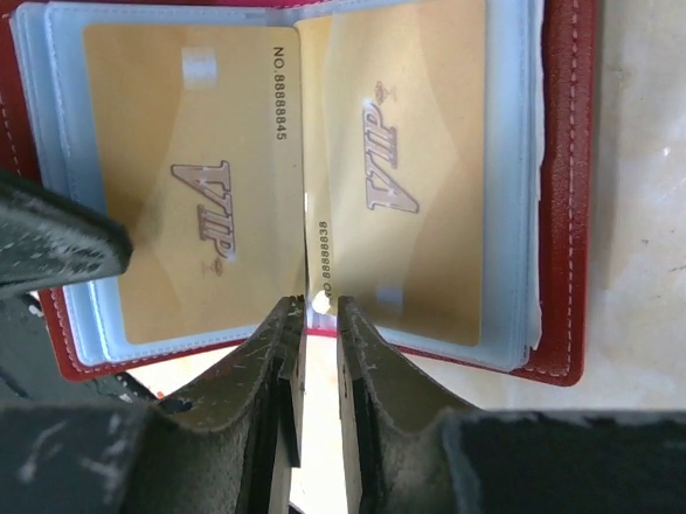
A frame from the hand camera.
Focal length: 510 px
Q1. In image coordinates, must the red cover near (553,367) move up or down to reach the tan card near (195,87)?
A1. up

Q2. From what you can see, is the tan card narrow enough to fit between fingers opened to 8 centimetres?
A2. Yes.

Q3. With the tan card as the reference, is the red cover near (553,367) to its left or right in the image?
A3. right

